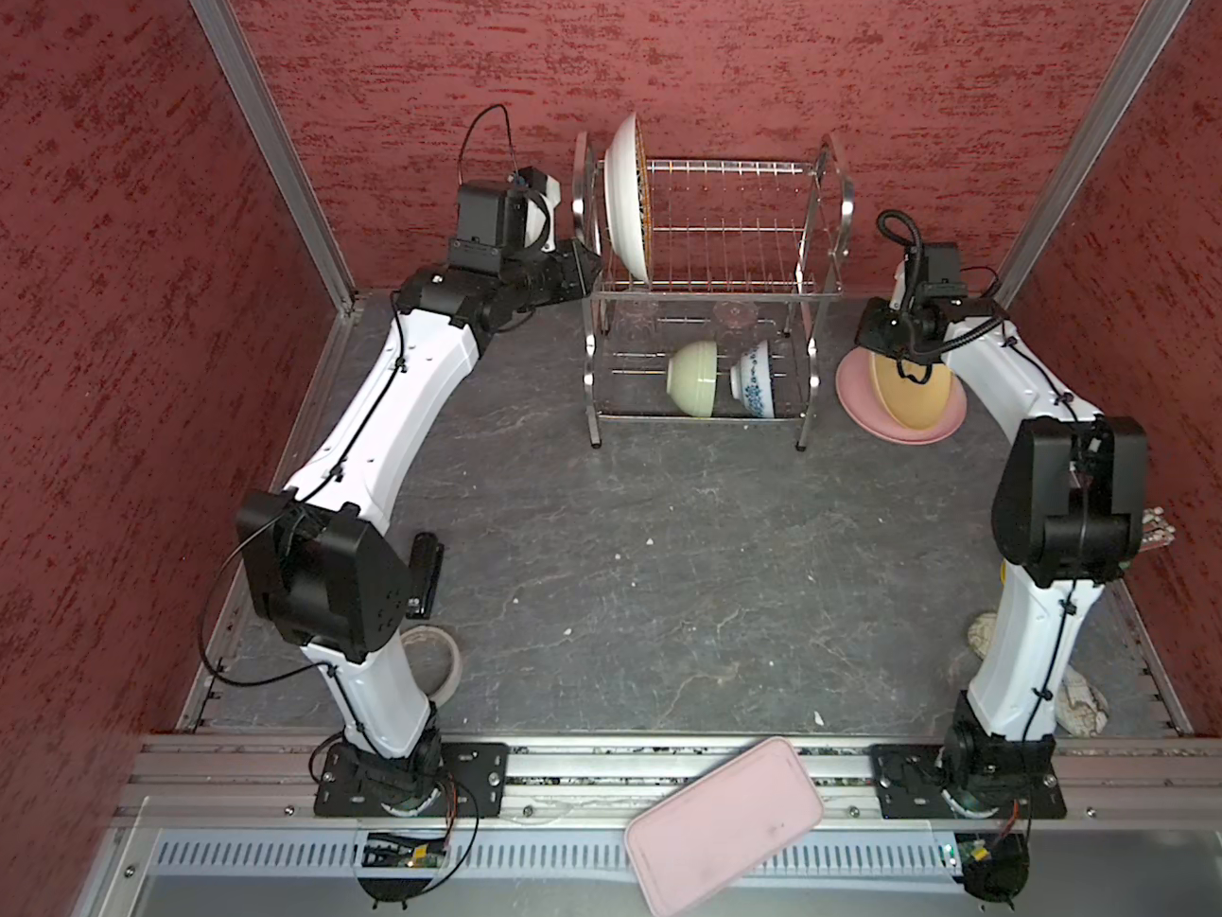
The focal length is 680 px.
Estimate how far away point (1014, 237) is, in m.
1.171
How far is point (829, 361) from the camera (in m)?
1.142
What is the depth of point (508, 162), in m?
1.054
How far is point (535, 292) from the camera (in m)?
0.698
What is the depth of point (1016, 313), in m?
1.228
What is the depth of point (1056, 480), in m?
0.544
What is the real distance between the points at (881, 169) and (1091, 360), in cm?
42.4
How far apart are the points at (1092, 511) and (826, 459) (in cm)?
47.9
